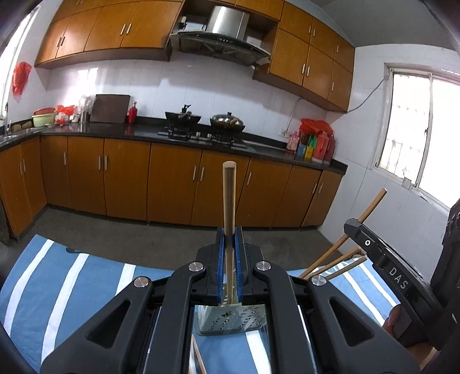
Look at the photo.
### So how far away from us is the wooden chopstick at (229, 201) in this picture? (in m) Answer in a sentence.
The distance from the camera to the wooden chopstick at (229, 201) is 0.101m.

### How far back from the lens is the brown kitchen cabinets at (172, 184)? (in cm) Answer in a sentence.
From the lens, the brown kitchen cabinets at (172, 184) is about 129.2cm away.

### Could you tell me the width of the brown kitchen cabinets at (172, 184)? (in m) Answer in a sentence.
Measured across, the brown kitchen cabinets at (172, 184) comes to 0.376m.

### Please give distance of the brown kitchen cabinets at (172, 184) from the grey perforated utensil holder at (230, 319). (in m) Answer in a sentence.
The estimated distance from the grey perforated utensil holder at (230, 319) to the brown kitchen cabinets at (172, 184) is 1.176m.

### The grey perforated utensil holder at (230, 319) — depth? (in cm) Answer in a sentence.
The camera sees the grey perforated utensil holder at (230, 319) at a depth of 21.9cm.

